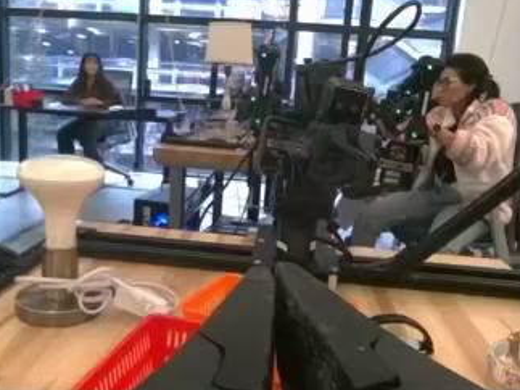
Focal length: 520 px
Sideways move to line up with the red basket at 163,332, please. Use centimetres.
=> 7.1 centimetres left
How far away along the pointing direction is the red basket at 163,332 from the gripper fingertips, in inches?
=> 12.1 inches
